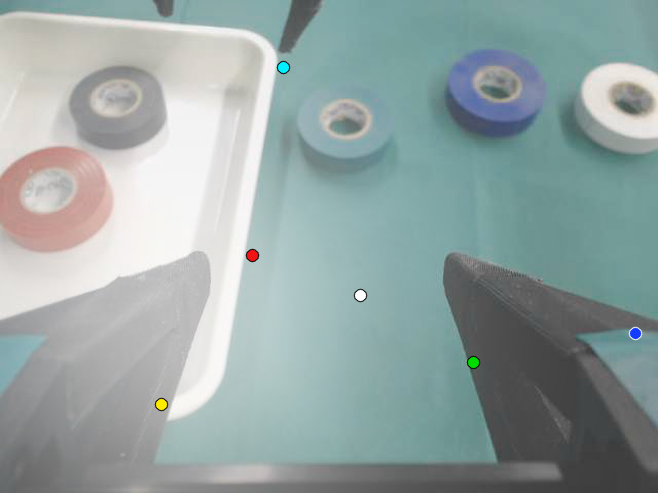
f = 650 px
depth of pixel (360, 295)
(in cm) 42.8 cm.
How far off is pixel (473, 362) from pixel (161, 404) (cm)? 6.8 cm.
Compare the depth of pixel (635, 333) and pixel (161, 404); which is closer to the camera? Pixel (635, 333).
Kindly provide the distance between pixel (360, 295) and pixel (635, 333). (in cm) 32.7 cm.
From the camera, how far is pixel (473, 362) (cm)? 14.5 cm.
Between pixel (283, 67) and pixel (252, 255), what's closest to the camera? Pixel (252, 255).
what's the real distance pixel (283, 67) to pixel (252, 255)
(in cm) 17.6 cm.
